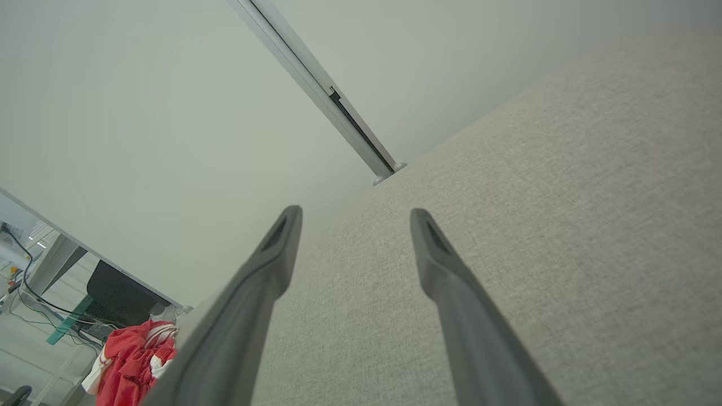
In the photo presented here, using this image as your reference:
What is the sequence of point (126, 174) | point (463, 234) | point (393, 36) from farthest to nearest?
point (126, 174), point (393, 36), point (463, 234)

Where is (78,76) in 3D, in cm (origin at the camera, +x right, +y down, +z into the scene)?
(-69.5, -30.2, 64.1)

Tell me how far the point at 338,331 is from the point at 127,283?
7.133 feet

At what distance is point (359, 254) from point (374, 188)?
0.526ft

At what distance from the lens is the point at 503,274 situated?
7.76 inches

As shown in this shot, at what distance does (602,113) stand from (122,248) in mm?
1314

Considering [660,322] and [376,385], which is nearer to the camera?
[660,322]

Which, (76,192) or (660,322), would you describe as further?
(76,192)

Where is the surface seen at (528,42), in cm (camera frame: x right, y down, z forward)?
(35.6, -33.2, 56.9)

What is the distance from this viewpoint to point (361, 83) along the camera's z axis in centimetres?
63.5

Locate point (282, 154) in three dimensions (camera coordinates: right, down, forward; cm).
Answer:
(-20.5, -12.1, 73.3)

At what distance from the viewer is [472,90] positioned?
2.072 ft

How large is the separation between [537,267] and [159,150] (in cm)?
88.7

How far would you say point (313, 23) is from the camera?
0.57m

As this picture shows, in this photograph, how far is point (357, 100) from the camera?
0.66 meters

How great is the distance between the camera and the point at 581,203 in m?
0.20

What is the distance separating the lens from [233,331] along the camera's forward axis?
0.06 m

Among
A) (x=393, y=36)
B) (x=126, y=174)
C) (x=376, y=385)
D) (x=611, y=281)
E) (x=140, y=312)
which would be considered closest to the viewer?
(x=611, y=281)

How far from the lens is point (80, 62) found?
0.62m

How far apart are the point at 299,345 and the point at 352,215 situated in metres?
0.20

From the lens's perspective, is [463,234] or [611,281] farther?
[463,234]

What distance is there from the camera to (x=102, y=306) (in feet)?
5.58

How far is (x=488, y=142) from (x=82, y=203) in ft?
3.87
